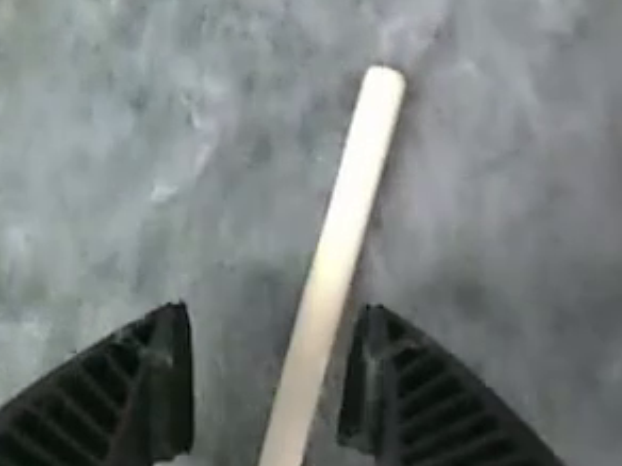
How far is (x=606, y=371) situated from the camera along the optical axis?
14.7 centimetres

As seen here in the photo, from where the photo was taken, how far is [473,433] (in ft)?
0.345

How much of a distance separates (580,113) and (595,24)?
0.043 ft

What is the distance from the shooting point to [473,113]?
0.140m

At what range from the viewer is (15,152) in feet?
0.428

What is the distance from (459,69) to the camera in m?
0.139

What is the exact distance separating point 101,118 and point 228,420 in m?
0.047

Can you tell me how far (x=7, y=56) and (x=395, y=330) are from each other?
2.53 inches

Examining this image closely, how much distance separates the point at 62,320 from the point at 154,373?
0.025 m

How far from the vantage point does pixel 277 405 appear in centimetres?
14.0

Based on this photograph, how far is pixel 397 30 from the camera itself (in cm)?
13.7

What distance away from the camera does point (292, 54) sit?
5.29 inches

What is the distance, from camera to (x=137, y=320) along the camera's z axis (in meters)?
0.126

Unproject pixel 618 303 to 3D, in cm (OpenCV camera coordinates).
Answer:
(4.6, 1.0, 14.6)

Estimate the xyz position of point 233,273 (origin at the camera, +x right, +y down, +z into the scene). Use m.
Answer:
(-0.011, 0.006, 0.137)

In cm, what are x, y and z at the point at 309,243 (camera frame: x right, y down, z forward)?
(0.0, 0.2, 13.8)

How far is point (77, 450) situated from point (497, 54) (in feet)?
0.264

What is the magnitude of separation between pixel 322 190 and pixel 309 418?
0.033 meters

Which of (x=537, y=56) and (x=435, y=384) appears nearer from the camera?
(x=435, y=384)

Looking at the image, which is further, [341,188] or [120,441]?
[341,188]

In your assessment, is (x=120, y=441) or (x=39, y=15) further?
(x=39, y=15)
